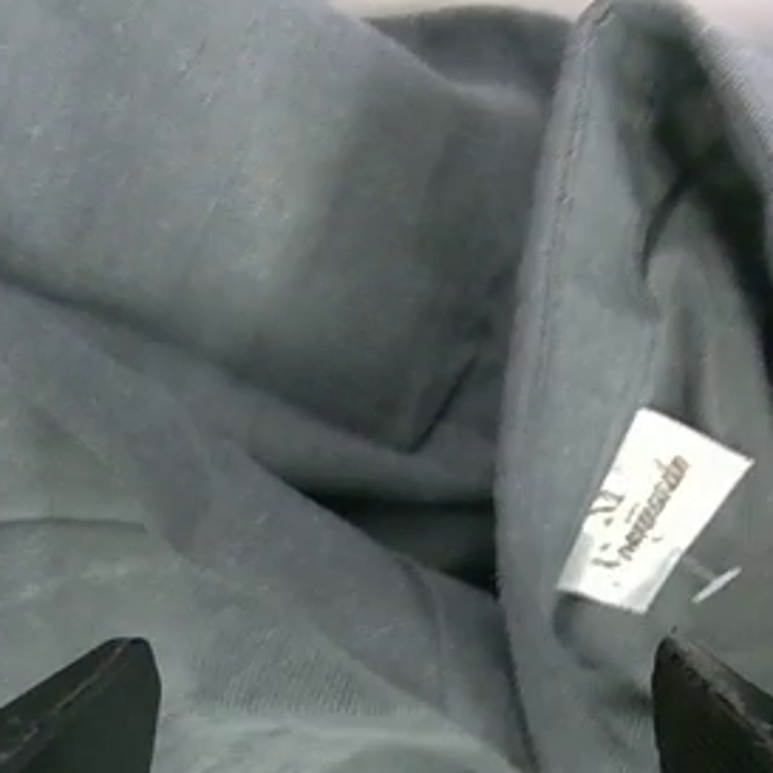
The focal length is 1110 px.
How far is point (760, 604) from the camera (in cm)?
18.2
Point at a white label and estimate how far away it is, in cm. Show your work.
Position in the image: (669, 482)
Endpoints: (606, 604), (696, 433)
Size in the image = sqrt((696 - 606)**2 + (604 - 433)**2) = 193 px
True size ~ 3.1 cm
Depth = focal length * true size / size in the image = 1110 * 3.1 / 193 = 17.8 cm
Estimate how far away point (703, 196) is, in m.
0.166
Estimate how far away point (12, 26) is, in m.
0.158
